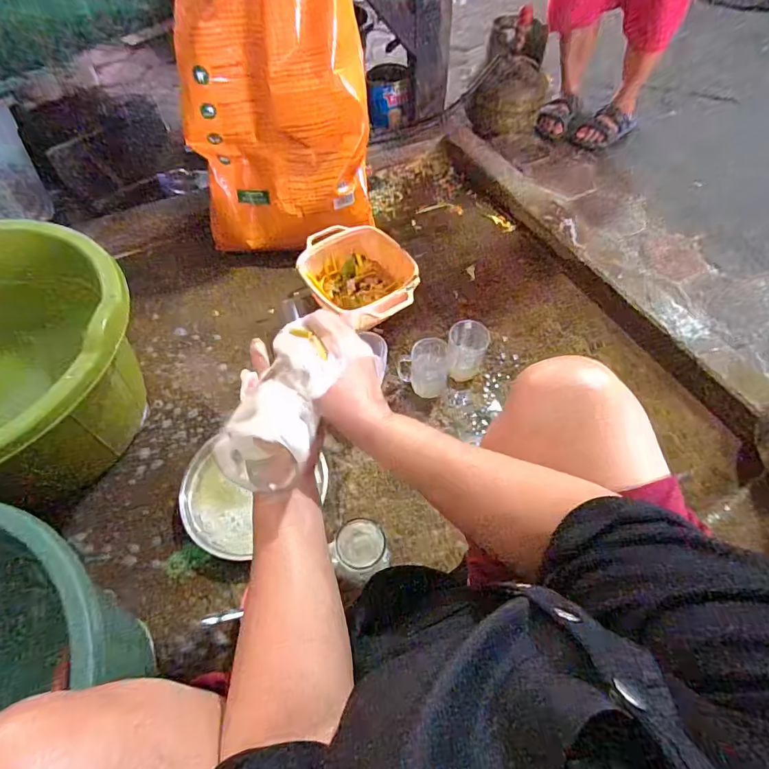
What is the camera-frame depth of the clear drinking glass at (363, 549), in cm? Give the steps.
Edge pixels: (359, 518), (359, 587)
Real size across the line of sight ≈ 10.9 cm
Size in the image = 587 − 518 = 69 px
Focal length ≈ 440 px
Depth = focal length × real size / size in the image = 440 × 10.9 / 69 = 69.5 cm
